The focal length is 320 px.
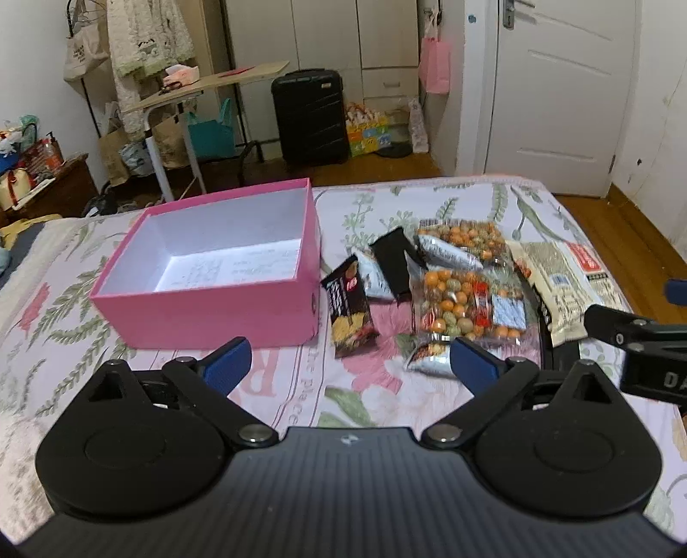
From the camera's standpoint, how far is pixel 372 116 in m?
1.714

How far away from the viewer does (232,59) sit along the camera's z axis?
1.439 m

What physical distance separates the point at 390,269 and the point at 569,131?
1423mm

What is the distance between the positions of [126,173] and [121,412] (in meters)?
2.031

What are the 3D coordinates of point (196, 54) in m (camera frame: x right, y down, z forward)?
(-0.873, -1.222, 1.410)

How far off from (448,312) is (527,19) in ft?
4.433

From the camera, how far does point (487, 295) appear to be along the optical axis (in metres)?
0.352

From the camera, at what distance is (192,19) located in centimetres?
125.2

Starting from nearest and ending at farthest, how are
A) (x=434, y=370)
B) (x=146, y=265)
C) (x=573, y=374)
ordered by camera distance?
(x=573, y=374), (x=434, y=370), (x=146, y=265)

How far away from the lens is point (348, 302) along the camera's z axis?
37.6 cm

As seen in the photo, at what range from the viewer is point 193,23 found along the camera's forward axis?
49.97 inches

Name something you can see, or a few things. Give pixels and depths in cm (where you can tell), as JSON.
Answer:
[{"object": "black suitcase", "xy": [311, 117], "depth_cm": 154.4}, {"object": "white panelled door", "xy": [558, 94], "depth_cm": 107.3}, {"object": "small folding table", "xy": [206, 84], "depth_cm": 88.7}, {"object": "bed", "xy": [386, 206], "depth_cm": 57.6}, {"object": "rack", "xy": [90, 107]}]

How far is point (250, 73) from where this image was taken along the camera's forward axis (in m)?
0.938

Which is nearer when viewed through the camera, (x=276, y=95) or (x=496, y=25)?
(x=496, y=25)

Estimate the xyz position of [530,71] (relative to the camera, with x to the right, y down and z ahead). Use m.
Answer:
(0.791, -0.836, 1.028)

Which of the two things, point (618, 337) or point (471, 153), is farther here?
point (471, 153)

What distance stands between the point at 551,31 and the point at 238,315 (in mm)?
1549

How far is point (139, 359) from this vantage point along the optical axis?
365 mm
